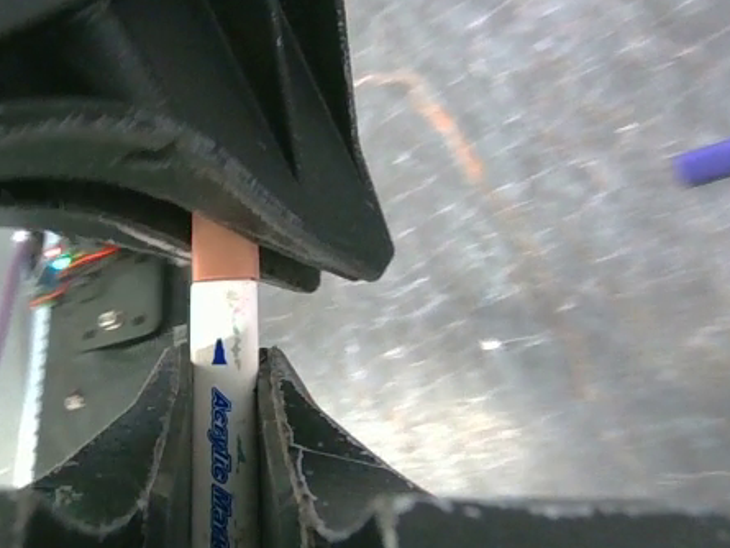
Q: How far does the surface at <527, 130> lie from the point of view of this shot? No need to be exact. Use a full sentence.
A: The surface at <527, 130> appears at a camera distance of 339 mm.
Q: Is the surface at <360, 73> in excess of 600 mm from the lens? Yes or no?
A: no
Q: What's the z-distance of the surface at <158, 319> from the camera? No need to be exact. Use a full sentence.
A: The camera's distance to the surface at <158, 319> comes out to 388 mm.
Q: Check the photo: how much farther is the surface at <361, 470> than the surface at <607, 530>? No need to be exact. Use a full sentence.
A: From the camera, the surface at <361, 470> is more distant than the surface at <607, 530> by 50 mm.
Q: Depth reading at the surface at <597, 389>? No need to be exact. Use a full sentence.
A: In this image, the depth of the surface at <597, 389> is roughly 288 mm.
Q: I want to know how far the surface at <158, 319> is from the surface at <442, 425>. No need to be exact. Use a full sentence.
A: The real-world distance between the surface at <158, 319> and the surface at <442, 425> is approximately 172 mm.
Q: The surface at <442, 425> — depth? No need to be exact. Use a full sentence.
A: From where the picture was taken, the surface at <442, 425> is about 308 mm away.
